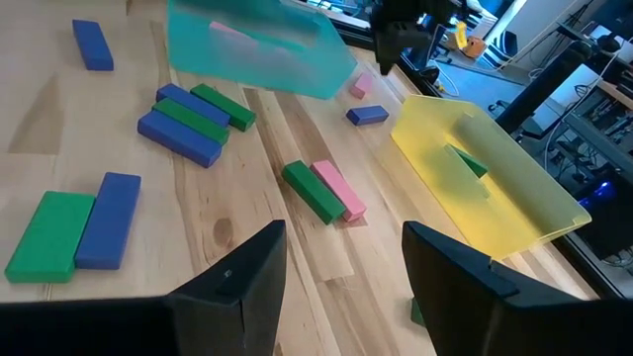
From the image, the width of the blue-purple block at (159,128) is estimated at 0.027 m.
Of the two, the small pink plastic bar block at (321,167) and the blue block at (104,238), the one nearest the camera is the blue block.
The object referred to as the blue-purple block at (159,128) is roughly 0.077 m long.
The true length of the green block at (43,258), not its pixel size, is 0.060 m.
